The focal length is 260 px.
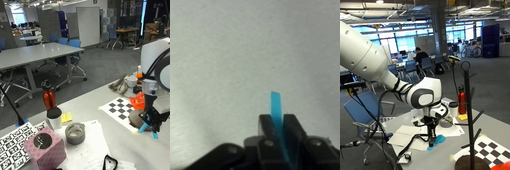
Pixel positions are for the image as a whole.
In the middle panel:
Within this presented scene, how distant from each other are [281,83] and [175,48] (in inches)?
4.88

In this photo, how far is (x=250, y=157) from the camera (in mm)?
123

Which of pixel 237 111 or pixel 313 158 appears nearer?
pixel 313 158

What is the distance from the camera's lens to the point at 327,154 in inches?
4.69

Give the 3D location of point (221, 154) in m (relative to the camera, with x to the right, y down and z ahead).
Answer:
(-0.015, 0.031, 0.114)

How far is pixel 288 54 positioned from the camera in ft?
0.943

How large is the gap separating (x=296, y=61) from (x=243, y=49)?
5.9cm

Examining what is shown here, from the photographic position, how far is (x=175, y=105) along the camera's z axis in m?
0.293

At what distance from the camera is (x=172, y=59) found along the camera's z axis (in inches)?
11.26

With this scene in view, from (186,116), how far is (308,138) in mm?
192

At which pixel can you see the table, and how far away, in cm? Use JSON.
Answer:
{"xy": [198, 59], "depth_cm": 28.6}

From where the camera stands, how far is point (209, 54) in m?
0.286

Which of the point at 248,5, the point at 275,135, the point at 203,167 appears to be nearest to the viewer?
the point at 203,167

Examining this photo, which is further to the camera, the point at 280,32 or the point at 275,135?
the point at 280,32

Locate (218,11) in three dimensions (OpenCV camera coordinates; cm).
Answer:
(-4.0, -7.9, 28.1)

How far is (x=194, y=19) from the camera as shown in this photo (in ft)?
0.923

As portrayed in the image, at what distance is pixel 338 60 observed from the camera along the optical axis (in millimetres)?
289

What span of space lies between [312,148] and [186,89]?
0.198 meters
